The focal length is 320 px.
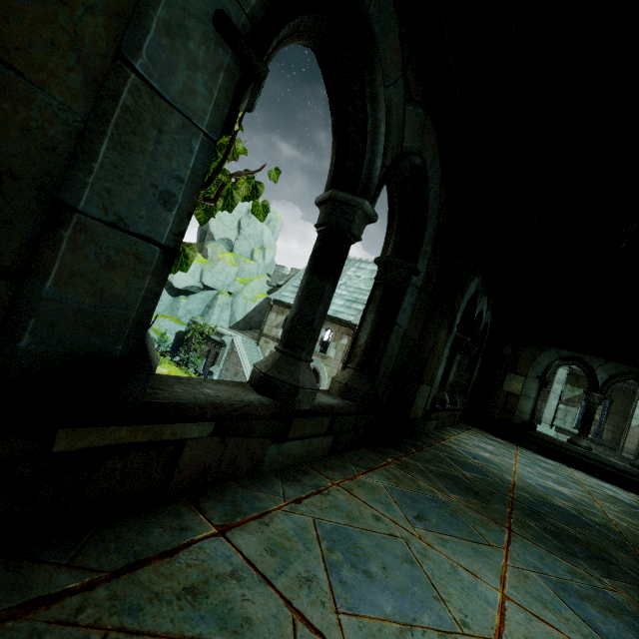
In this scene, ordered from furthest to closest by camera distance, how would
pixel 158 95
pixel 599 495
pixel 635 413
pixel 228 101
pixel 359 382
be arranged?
pixel 635 413, pixel 599 495, pixel 359 382, pixel 228 101, pixel 158 95

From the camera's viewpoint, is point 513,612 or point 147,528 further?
point 513,612

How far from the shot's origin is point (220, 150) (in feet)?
4.72

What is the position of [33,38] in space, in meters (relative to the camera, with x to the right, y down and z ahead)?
(-0.59, -0.58, 0.66)

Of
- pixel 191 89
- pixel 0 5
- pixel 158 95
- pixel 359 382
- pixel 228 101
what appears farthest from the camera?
pixel 359 382

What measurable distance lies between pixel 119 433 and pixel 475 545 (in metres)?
1.82

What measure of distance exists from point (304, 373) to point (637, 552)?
123 inches

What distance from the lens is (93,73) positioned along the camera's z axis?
745 mm

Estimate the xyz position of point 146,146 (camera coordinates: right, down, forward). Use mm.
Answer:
(-466, -466, 860)

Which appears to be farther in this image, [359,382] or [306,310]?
[359,382]

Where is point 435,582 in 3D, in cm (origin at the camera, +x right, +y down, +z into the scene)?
(46, 105, 128)

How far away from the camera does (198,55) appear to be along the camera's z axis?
0.91 m

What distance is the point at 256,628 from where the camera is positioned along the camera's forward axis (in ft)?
2.72

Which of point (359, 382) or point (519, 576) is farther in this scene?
point (359, 382)

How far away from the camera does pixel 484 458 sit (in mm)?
4109

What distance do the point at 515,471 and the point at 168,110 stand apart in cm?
490

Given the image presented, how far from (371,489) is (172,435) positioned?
4.28 ft

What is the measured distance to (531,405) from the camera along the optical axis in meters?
6.96

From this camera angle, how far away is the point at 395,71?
1.70 meters

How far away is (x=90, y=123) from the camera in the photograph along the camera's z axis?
756mm

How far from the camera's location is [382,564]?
1.27 meters

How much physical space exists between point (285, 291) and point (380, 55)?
1008 inches

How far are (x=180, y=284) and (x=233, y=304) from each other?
4919 mm
